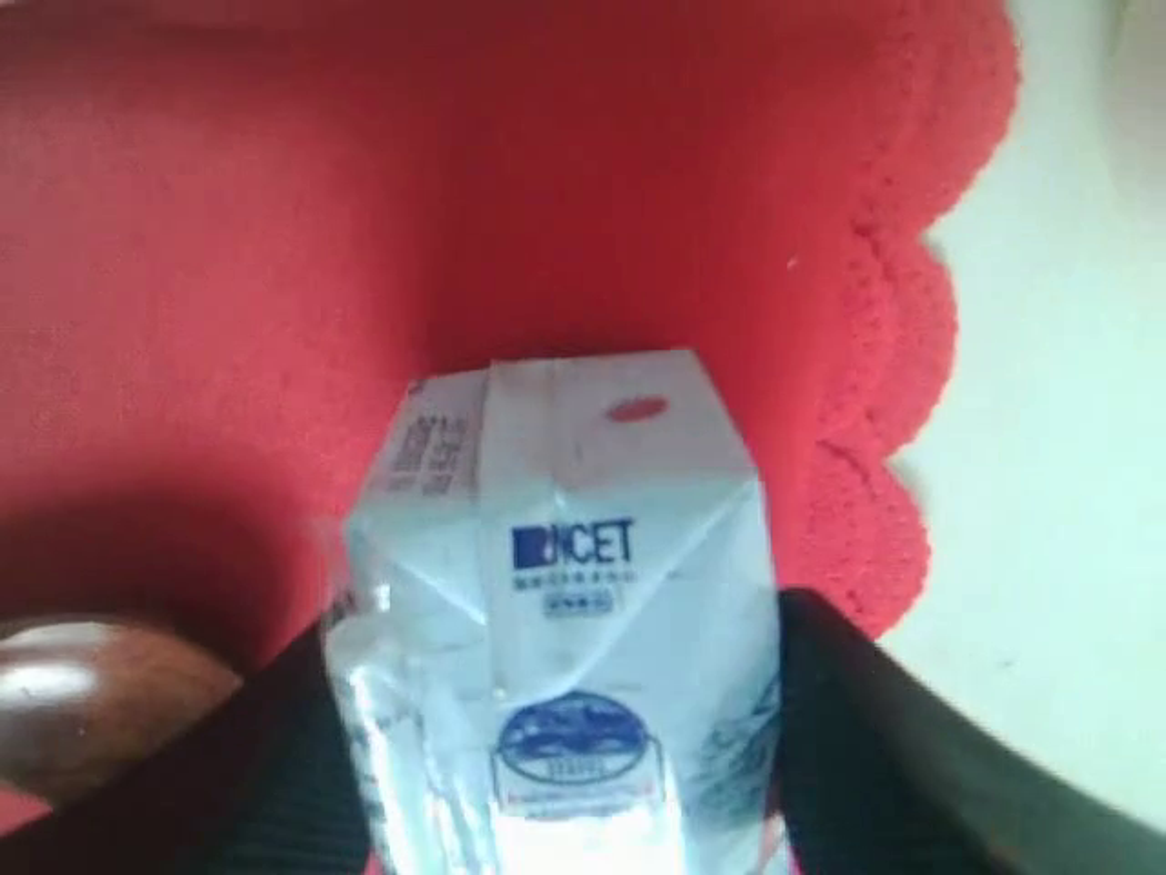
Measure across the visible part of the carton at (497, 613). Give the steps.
Physical span: about 4.5 cm
Edge pixels: (341, 613), (777, 613)
Span in the image = 777 - 341 = 436 px
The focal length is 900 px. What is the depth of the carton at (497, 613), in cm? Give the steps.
Depth = focal length * physical span / span in the image = 900 * 4.5 / 436 = 9.3 cm
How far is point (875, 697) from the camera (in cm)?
8.8
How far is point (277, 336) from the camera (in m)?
0.129
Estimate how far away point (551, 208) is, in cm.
12.7
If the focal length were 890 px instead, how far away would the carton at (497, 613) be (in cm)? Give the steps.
Depth = focal length * physical span / span in the image = 890 * 4.5 / 436 = 9.2 cm
